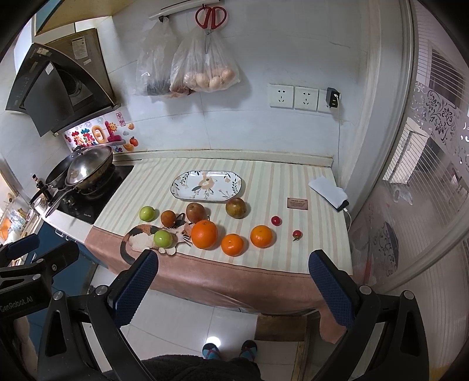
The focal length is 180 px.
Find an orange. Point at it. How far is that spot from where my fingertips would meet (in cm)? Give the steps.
Where the fingertips would meet: at (234, 249), depth ≈ 12.9 cm
Orange: at (204, 234), depth ≈ 48.2 cm
Ahead = object depth - fingertip depth = 48.2 - 12.9 = 35.3 cm
Right of the fingertips ≈ -7.9 cm
Down from the fingertips ≈ 6.0 cm
Total distance = √(ahead² + right² + down²) = √(35.3² + (-7.9)² + 6.0²) = 36.7 cm
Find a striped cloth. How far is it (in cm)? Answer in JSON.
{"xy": [267, 183], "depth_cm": 67.9}
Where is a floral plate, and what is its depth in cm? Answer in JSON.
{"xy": [201, 185], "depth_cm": 69.5}
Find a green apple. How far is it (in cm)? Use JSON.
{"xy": [161, 238], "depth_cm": 50.6}
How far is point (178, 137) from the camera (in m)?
0.78
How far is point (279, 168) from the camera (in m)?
0.73
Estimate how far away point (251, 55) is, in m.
0.46
